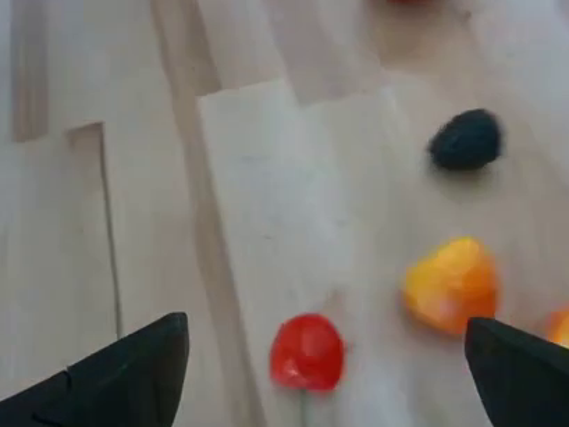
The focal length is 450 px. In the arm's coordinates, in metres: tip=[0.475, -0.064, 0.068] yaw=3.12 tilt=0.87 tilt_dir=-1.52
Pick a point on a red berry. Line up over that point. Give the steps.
Red berry: at (306, 352)
Where the gripper would land: (330, 367)
Error right in the picture: about -0.007 m
Error up in the picture: about 0.005 m
Picture right, in the arm's axes = (cos(yaw), sin(yaw)) = (cos(3.12), sin(3.12)) = (-1.000, 0.022)
Picture up, in the arm's axes = (-sin(yaw), cos(yaw)) = (-0.022, -1.000)
Move = error right * picture right + error up * picture up = -0.007 * (-1.000, 0.022) + 0.005 * (-0.022, -1.000) = (0.007, -0.005) m
Target = tip + move = (0.475, -0.064) + (0.007, -0.005) = (0.482, -0.069) m
Distance to move = sqrt(0.007^2 + (-0.005)^2) = 0.009 m
Lined up before moving (within 0.02 m)? 0.009 < 0.02, so yes
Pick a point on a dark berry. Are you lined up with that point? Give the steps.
Dark berry: at (466, 142)
Where the gripper would land: (330, 367)
Error right in the picture: about 0.054 m
Error up in the picture: about 0.081 m
Picture right, in the arm's axes = (cos(yaw), sin(yaw)) = (cos(3.12), sin(3.12)) = (-1.000, 0.022)
Picture up, in the arm's axes = (-sin(yaw), cos(yaw)) = (-0.022, -1.000)
Move = error right * picture right + error up * picture up = 0.054 * (-1.000, 0.022) + 0.081 * (-0.022, -1.000) = (-0.056, -0.080) m
Target = tip + move = (0.475, -0.064) + (-0.056, -0.080) = (0.419, -0.144) m
Distance to move = sqrt((-0.056)^2 + (-0.080)^2) = 0.098 m
Lined up (within 0.02 m)? 0.098 >= 0.02, so no
